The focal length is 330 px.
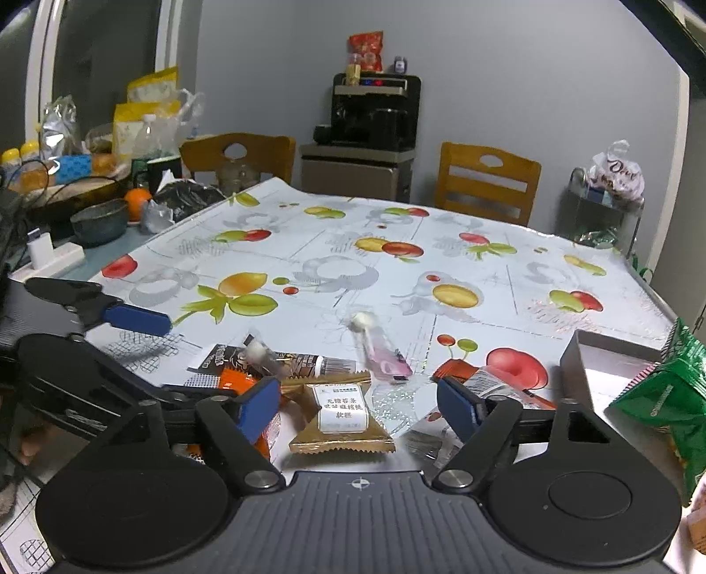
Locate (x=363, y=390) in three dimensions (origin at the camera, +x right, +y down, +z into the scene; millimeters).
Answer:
(2, 58, 213)

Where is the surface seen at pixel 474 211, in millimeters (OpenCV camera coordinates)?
(487, -390, 1311)

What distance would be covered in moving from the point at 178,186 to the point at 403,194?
1021mm

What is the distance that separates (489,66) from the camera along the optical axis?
1094 mm

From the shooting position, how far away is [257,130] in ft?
4.570

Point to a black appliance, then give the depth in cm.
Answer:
[370, 110], 126.8 cm

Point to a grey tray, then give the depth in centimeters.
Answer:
[573,358], 22.8 centimeters

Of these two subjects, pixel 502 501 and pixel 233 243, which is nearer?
pixel 502 501

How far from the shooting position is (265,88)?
1311 millimetres

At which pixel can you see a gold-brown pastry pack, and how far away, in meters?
(342, 413), 0.180 meters

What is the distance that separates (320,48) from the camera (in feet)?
4.214

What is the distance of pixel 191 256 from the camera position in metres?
0.424

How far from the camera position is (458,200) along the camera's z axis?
4.479 ft

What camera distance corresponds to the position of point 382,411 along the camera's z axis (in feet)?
0.724

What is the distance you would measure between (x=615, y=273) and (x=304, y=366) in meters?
0.579

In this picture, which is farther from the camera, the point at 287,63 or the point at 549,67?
the point at 287,63

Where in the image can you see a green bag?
(666, 397)

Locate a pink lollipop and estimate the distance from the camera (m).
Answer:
[379,348], 0.276 m

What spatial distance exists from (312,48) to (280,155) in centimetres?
107.3

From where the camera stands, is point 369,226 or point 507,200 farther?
point 507,200

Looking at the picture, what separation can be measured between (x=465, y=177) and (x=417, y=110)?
1.213 ft

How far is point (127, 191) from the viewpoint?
58.2 centimetres

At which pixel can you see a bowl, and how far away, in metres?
(92, 220), 0.425 metres
